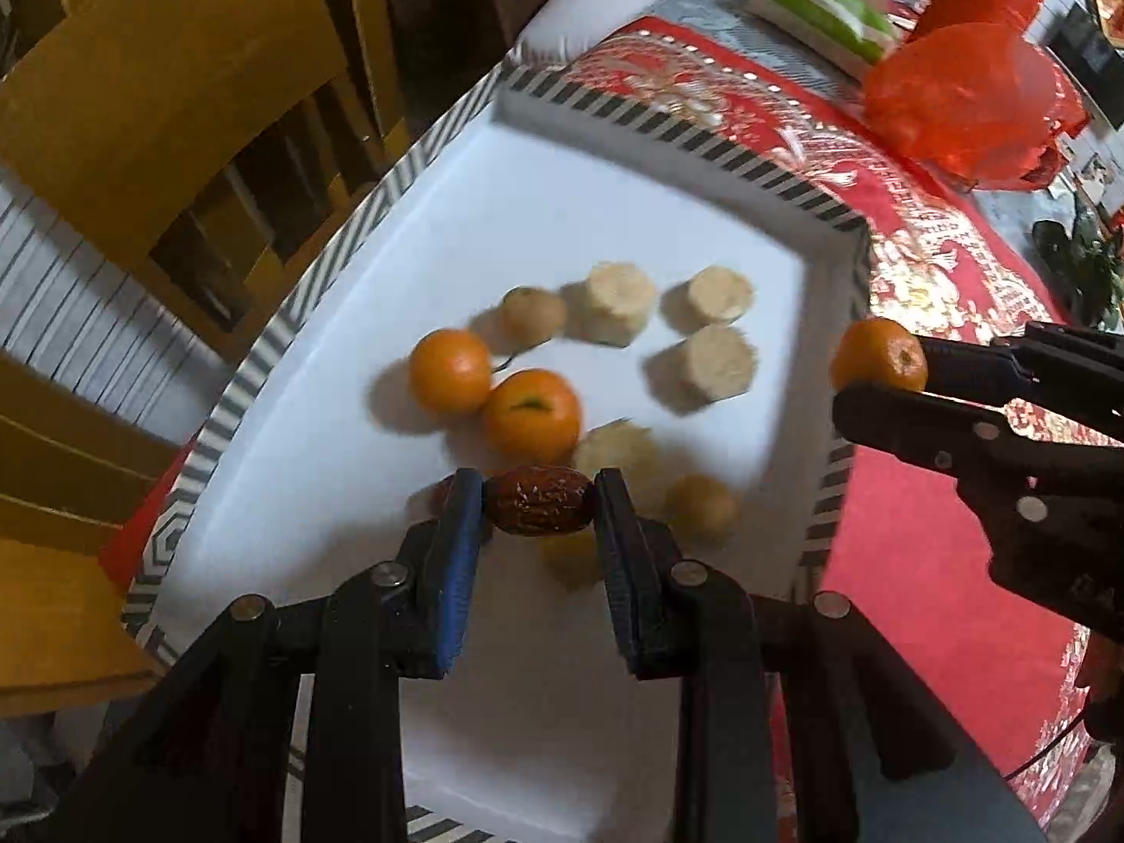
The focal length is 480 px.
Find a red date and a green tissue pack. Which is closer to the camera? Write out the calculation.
Red date: at (537, 499), depth ≈ 11.5 cm
Green tissue pack: at (821, 8), depth ≈ 31.3 cm
Compare the depths: 11.5 < 31.3
Answer: red date
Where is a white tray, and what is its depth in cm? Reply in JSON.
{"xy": [605, 209], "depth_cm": 23.5}
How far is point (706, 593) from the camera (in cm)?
7.1
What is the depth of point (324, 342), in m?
0.20
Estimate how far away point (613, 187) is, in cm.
24.2
